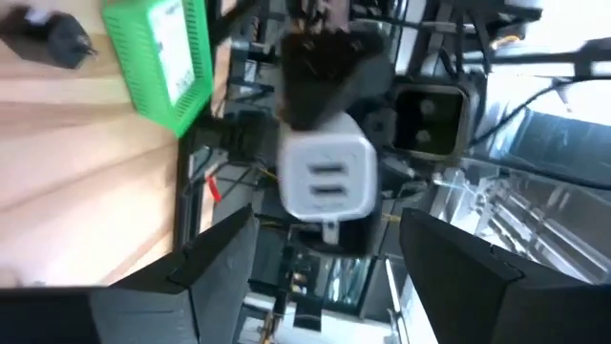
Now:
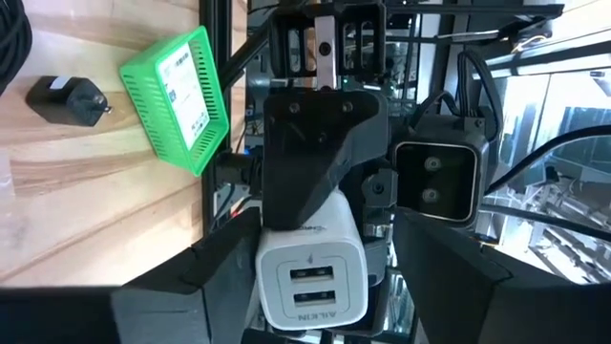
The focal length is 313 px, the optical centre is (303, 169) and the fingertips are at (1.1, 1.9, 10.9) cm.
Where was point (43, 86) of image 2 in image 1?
[17, 16]
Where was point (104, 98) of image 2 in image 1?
[88, 40]
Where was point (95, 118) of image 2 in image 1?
[77, 61]
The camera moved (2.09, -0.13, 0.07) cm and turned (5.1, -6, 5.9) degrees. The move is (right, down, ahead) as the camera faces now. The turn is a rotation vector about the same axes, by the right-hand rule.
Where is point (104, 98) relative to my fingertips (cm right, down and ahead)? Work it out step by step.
In image 1: (88, 40)
Lens distortion: small
Corrected for the turn = (88, 40) rotated by (-5.1, 6, -5.9) degrees = (129, 97)
Disparity in x = 129 − 104 = 25 px
Pixels from centre = 129 − 303 = -174 px
Depth = (focal length × move right − pixels from centre × move ahead) ÷ disparity = (313 × 2.09 − (-174) × 0.07) ÷ 25 = (654.17 − (-12.18)) ÷ 25 = 666.35 ÷ 25 = 26.7 cm
Right of the camera ≈ -17.3 cm
Down from the camera ≈ -6.1 cm
From the fingertips = (right, down, depth) − fingertips = (-17.3, -6.1, 26.7) − (1.1, 1.9, 10.9) = (-18.4, -8.0, 15.8) cm
Would closing now pinch that exact spot? no
